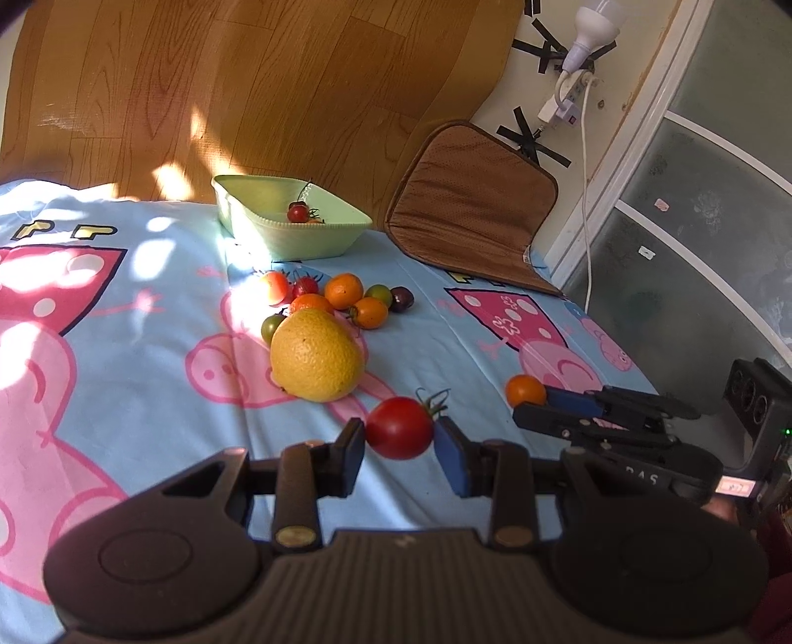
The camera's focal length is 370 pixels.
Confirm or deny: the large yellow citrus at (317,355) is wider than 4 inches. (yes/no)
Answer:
No
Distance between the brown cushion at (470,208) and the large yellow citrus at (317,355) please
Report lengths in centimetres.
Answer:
Straight line: 55.6 centimetres.
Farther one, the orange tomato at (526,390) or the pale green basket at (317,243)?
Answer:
The pale green basket is deeper.
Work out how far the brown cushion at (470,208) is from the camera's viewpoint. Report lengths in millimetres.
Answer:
The brown cushion at (470,208) sits about 677 millimetres away.
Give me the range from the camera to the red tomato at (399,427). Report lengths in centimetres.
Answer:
Approximately 14.5 centimetres.
